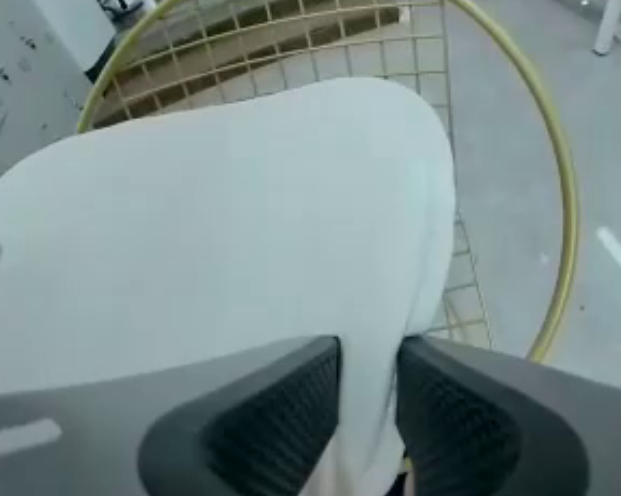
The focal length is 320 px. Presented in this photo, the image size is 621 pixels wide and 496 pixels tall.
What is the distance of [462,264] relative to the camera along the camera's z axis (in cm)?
77.7

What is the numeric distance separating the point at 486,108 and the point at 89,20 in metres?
2.231

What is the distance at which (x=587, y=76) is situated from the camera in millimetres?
874

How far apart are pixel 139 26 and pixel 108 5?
2868mm

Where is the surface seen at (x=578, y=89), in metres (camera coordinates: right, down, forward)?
(0.997, -0.564, 0.865)

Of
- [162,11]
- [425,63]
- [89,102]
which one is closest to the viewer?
[162,11]

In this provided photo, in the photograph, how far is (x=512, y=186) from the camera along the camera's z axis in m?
0.814

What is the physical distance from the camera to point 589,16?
3.308 feet

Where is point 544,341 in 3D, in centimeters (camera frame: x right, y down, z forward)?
(18.9, 8.7, 23.1)

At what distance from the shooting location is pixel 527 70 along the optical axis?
0.203 meters

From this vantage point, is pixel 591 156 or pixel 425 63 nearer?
pixel 591 156

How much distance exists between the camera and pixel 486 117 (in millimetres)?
947

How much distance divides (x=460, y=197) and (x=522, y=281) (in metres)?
0.295

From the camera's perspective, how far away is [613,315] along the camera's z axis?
58.6 centimetres

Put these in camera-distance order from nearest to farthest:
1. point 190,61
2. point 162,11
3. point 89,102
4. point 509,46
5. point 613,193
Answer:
point 509,46 < point 162,11 < point 89,102 < point 613,193 < point 190,61

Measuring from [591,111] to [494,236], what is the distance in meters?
0.663

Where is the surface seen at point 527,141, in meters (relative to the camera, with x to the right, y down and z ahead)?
(0.691, -0.325, 0.858)

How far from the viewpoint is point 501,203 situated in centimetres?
80.6

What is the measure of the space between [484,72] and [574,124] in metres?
0.423

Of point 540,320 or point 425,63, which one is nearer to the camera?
point 540,320

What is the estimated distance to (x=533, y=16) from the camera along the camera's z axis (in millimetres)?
1119

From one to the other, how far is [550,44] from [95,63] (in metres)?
2.460

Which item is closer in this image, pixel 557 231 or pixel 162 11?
pixel 162 11
